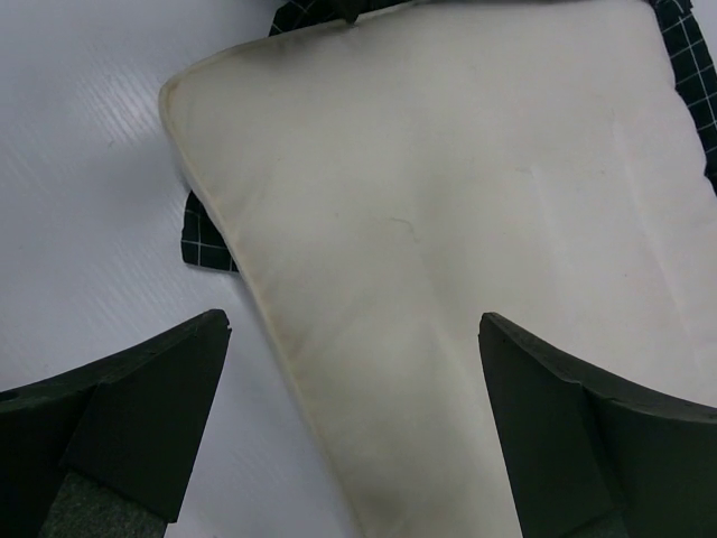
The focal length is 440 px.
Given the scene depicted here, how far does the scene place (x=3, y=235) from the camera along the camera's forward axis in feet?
0.725

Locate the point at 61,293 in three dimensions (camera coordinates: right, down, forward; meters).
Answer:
(-0.160, 0.014, 0.226)

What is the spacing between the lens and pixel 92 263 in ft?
0.759

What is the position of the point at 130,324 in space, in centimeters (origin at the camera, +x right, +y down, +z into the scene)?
(-12.8, 3.1, 23.4)

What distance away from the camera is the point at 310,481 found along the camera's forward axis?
0.831 ft

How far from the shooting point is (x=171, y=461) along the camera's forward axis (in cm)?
10.9

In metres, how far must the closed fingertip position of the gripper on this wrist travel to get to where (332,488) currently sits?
0.155

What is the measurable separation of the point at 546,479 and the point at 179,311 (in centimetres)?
20.7

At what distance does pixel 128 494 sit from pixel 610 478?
0.300 feet

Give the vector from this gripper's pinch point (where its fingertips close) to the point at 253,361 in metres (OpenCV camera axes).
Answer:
(-0.060, 0.035, 0.101)

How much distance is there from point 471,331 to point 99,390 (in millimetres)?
174

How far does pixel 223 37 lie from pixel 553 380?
10.51 inches

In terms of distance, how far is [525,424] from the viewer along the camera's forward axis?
0.343 feet

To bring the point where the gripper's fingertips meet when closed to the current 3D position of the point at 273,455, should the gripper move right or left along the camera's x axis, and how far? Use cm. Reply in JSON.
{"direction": "left", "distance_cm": 4.8}

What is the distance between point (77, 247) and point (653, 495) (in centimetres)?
26.1

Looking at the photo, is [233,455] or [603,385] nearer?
[603,385]

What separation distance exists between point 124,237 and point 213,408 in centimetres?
10.5

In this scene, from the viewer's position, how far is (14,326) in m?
0.219

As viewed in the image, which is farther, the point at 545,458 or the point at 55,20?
the point at 55,20

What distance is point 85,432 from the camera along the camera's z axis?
0.076m

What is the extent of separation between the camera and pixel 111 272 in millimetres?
234

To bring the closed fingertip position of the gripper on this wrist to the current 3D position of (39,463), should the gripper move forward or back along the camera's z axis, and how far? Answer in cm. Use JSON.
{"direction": "back", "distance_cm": 8.3}

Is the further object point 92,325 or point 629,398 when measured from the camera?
point 92,325

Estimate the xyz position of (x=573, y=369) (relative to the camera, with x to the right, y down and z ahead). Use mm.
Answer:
(44, 22, 95)

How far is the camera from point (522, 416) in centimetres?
10.7
